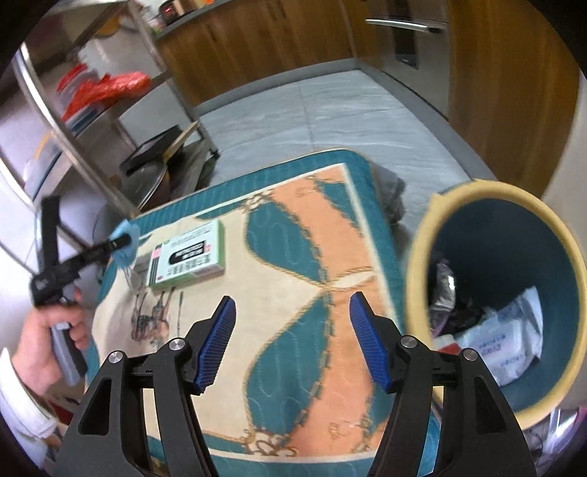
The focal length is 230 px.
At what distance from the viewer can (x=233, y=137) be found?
3.229ft

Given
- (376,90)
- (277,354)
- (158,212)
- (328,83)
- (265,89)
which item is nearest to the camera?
(277,354)

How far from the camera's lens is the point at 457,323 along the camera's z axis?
10.32 inches

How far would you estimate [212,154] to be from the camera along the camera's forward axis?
0.89 meters

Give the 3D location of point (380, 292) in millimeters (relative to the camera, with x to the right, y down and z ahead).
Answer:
(78, 45, 191)

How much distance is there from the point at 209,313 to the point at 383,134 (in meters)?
0.77

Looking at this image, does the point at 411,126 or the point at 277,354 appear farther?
the point at 411,126

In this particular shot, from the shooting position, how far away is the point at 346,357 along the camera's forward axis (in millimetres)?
171

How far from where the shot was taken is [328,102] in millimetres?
940

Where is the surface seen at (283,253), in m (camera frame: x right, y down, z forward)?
(-0.012, 0.012, 0.252)

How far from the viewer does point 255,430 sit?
0.494 feet

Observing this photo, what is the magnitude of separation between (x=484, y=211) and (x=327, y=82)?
133.4 centimetres

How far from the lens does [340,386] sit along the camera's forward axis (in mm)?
158

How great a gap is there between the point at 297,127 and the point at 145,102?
862 millimetres

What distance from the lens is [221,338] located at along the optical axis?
9.1 cm

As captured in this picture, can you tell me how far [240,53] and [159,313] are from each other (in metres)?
1.55

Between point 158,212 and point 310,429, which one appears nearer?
point 310,429

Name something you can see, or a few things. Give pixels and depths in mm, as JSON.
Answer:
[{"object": "bin", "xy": [422, 279], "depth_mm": 158}]
